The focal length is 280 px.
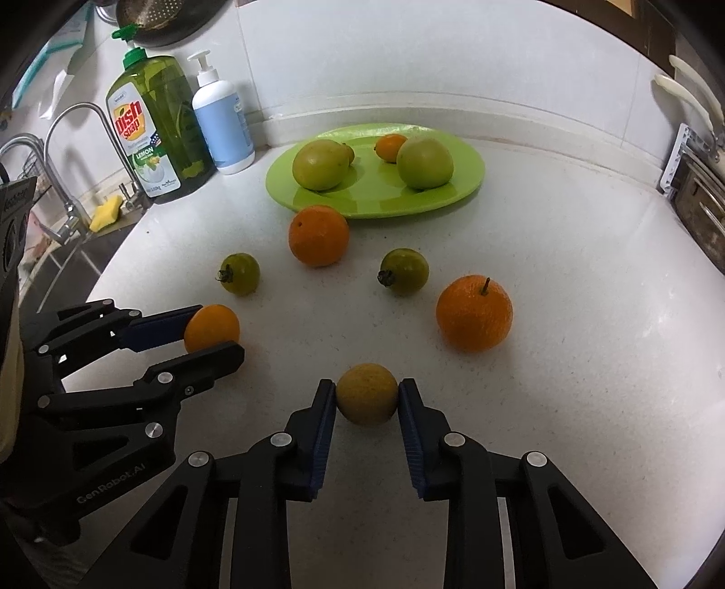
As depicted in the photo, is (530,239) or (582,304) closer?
(582,304)

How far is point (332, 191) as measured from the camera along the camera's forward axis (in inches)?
9.46

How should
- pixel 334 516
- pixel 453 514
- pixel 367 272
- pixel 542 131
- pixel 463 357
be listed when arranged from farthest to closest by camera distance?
pixel 542 131, pixel 367 272, pixel 463 357, pixel 334 516, pixel 453 514

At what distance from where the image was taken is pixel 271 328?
0.550 feet

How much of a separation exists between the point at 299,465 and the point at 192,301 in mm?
174

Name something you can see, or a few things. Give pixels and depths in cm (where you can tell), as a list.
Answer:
- small yellow-brown fruit (367,399): 10.6 cm
- tap (56,185)

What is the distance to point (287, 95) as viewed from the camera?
29.7 cm

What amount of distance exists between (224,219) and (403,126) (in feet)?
0.814

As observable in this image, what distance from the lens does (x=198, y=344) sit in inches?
5.17

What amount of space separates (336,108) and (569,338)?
0.382 metres

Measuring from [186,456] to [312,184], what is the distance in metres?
0.228

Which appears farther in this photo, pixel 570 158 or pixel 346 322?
pixel 570 158

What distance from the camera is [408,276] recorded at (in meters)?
0.156

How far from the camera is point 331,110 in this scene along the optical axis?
312mm

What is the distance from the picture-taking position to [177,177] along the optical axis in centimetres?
27.8

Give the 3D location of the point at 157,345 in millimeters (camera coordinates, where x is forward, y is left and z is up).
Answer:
(126, 118, -19)

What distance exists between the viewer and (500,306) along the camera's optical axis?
0.124 m

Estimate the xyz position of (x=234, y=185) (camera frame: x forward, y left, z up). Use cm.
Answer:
(29.4, 16.4, 15.7)
